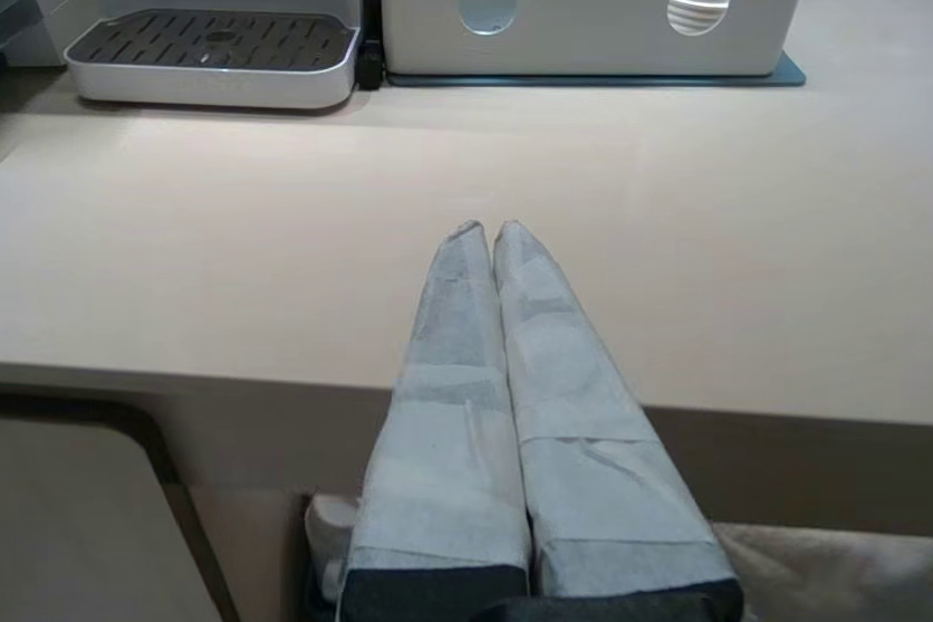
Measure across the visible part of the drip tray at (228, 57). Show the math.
True size ≈ 19.1 cm
Endpoints: (66, 52), (351, 62)
Size in the image = √((351 − 66)² + (62 − 52)²) = 285 px
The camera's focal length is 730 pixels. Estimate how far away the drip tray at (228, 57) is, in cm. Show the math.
Distance from the camera = focal length × true size / size in the image = 730 × 19.1 / 285 = 48.9 cm
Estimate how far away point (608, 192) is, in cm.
41.4
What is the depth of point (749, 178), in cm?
42.7
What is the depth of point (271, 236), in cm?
38.3
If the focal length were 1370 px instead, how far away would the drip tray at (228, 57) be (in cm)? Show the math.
Distance from the camera = focal length × true size / size in the image = 1370 × 19.1 / 285 = 91.8 cm
